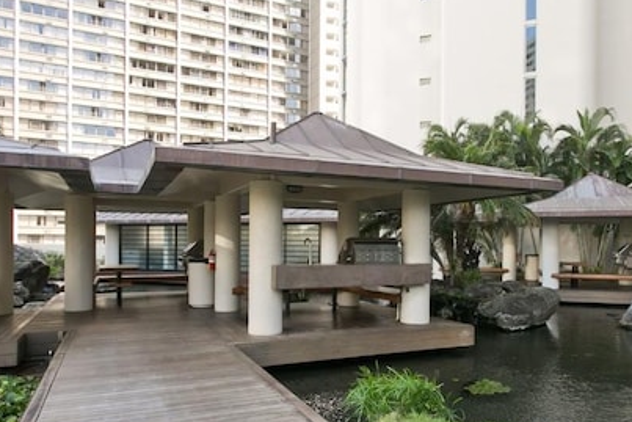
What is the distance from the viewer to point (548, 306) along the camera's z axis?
1121 centimetres

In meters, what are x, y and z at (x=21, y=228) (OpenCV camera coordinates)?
(-23.13, 1.55, 41.58)

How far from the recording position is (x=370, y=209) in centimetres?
1367

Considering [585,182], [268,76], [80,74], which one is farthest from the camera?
[268,76]

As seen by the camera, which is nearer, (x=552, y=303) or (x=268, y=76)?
(x=552, y=303)

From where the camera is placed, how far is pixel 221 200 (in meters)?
10.8

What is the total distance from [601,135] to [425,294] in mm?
14207

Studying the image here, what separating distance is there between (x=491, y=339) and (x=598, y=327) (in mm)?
3344

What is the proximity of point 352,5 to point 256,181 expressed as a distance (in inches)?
1066

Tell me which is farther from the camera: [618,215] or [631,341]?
[618,215]

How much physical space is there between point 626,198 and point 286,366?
12830 millimetres

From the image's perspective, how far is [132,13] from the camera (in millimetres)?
53611

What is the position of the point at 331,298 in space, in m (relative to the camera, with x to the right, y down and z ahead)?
(0.40, 2.15, 11.97)

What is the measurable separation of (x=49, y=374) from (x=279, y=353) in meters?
3.06

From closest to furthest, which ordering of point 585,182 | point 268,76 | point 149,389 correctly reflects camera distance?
point 149,389
point 585,182
point 268,76

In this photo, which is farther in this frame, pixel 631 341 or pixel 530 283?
pixel 530 283

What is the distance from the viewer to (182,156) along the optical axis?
6.39 meters

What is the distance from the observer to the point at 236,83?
191 feet

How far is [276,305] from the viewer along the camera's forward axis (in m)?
7.91

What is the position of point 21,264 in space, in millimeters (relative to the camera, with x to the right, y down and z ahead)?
(-8900, 1688, 15903)

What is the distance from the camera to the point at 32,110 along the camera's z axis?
48105 mm

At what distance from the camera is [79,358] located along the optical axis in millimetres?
6395

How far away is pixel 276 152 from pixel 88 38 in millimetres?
50952
